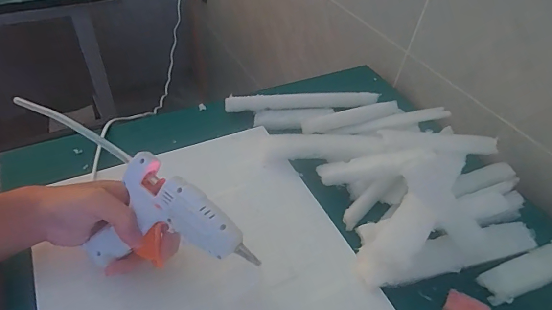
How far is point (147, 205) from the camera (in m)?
0.32
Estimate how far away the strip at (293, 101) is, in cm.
55.1
